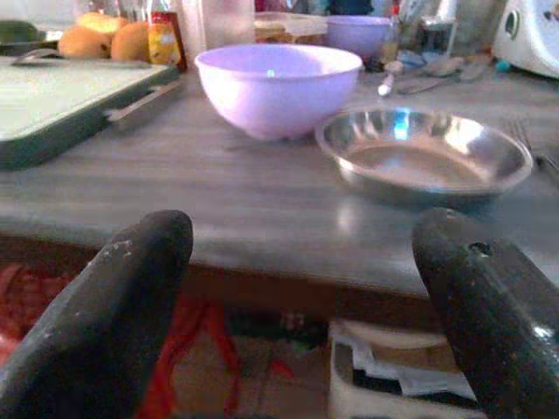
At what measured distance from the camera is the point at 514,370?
0.061 metres

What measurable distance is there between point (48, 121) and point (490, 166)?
0.358m

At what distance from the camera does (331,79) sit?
26.7 cm

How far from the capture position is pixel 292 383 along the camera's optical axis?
33.89 inches

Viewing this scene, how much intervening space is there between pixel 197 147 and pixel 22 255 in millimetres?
150

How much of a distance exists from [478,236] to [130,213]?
0.206 meters

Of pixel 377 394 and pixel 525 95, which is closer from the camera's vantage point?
pixel 525 95

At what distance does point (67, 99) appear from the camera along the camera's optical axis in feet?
1.176

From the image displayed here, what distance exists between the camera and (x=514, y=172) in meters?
0.217

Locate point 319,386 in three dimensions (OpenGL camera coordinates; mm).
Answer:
(92, -427, -854)

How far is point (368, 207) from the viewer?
0.233m

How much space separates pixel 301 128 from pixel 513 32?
44.5 cm

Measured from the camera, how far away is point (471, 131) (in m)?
0.267

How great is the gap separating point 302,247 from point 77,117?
254 millimetres

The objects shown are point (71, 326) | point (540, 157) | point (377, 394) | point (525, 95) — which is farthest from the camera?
point (377, 394)

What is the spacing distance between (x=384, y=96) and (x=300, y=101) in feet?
0.697

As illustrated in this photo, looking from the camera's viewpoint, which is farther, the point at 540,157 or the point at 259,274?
the point at 540,157

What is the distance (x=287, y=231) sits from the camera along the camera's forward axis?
8.39 inches

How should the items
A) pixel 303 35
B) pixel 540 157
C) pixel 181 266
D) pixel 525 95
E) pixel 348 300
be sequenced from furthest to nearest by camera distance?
1. pixel 303 35
2. pixel 525 95
3. pixel 540 157
4. pixel 348 300
5. pixel 181 266

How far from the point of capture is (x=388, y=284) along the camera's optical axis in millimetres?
190

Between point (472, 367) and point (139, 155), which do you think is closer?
point (472, 367)

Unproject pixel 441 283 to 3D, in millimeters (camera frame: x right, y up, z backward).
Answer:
(38, -17, -83)

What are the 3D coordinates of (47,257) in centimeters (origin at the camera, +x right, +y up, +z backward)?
(-15.3, -3.2, -23.2)
